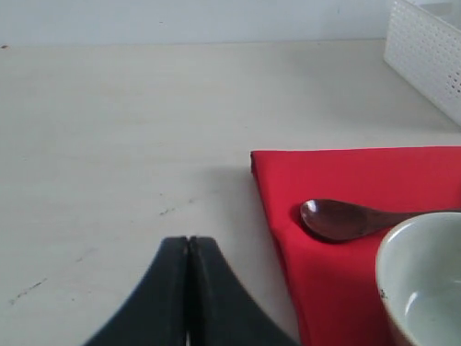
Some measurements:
[request] In comparison with the spoon at x=334, y=220, is the bowl at x=431, y=256 positioned left or right in the photo?
[reply] right
[request] Will the fingertips go beyond the bowl at x=431, y=256 if the gripper is pushed forward 0.08 meters?
[reply] No
